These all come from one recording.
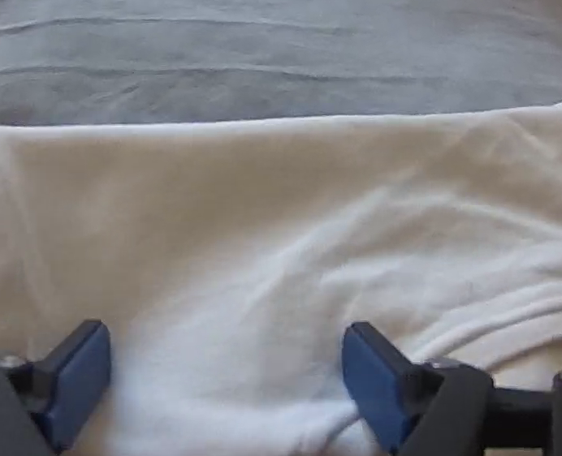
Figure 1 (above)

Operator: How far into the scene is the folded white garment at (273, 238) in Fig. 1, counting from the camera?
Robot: Roughly 20 cm.
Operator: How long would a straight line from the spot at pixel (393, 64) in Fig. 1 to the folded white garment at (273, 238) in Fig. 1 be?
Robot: Roughly 21 cm.
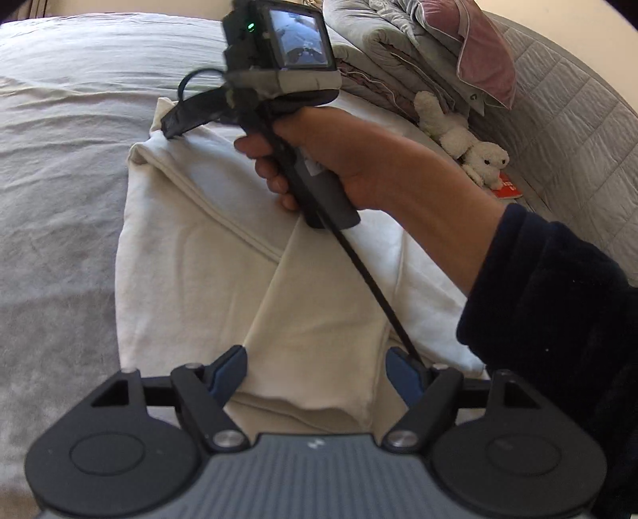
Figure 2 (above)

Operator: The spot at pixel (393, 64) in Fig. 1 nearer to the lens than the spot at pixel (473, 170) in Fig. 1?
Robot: No.
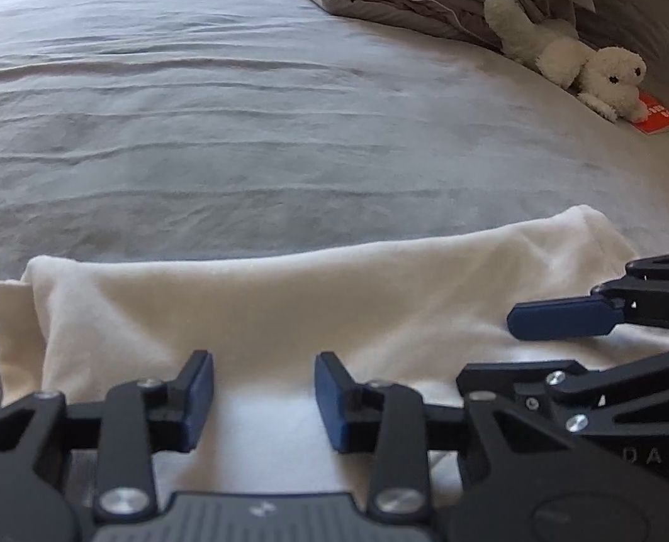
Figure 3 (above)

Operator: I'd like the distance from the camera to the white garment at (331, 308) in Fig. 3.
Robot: Roughly 18 cm.
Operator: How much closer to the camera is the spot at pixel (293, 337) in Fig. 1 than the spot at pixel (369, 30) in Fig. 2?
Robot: 38 cm.
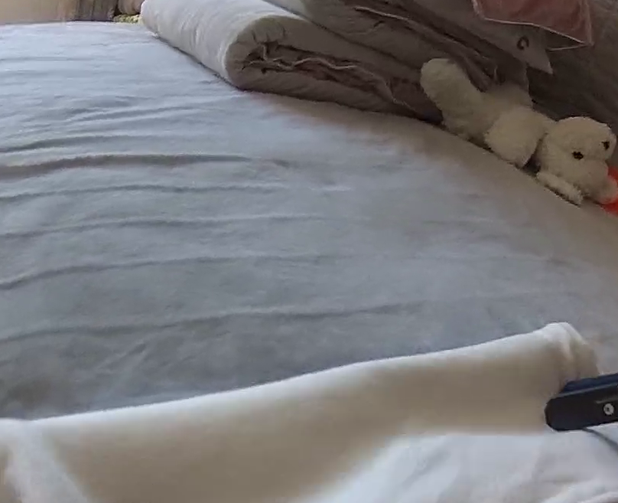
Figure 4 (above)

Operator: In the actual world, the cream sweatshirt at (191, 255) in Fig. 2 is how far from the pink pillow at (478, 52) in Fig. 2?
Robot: Roughly 79 cm.
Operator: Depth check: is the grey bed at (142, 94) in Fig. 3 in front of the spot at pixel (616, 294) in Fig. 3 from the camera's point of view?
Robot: No.
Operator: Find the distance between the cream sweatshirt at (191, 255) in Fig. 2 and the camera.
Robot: Roughly 18 cm.
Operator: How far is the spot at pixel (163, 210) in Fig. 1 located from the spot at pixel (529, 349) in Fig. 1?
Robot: Roughly 12 cm.
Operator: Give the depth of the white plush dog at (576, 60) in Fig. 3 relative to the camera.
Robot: Roughly 68 cm.
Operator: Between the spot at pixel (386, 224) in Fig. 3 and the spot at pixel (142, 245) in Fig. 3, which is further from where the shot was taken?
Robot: The spot at pixel (386, 224) in Fig. 3.
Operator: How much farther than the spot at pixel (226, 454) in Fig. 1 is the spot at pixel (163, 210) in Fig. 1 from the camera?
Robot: Roughly 5 cm.
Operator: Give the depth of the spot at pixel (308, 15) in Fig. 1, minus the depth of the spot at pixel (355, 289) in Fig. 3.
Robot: 21 cm.
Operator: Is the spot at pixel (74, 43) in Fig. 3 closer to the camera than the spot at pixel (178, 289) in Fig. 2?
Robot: No.
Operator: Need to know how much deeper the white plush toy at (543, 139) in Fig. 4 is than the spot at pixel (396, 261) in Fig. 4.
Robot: Roughly 38 cm.
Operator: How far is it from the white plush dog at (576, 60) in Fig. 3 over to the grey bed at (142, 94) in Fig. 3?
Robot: Roughly 70 cm.
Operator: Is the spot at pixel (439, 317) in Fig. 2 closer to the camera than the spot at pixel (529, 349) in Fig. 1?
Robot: No.
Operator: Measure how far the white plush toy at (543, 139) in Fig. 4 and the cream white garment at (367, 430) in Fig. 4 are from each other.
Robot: Roughly 72 cm.
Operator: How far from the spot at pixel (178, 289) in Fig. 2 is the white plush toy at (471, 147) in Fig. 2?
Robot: Roughly 80 cm.
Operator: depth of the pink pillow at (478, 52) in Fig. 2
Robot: Roughly 49 cm.
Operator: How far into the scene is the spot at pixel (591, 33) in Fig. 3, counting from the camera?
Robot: Roughly 87 cm.
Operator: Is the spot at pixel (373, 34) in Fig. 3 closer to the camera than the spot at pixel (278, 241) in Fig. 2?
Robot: No.
